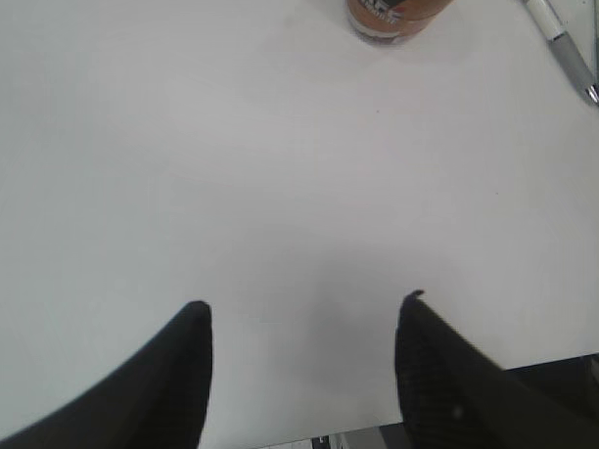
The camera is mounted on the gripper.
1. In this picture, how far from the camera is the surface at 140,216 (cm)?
33.0
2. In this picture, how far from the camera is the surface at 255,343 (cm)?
34.5
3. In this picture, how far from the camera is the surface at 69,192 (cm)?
32.6
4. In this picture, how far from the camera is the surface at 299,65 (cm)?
32.1
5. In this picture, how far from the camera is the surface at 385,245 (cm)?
34.0
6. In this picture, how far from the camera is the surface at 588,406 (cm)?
36.4
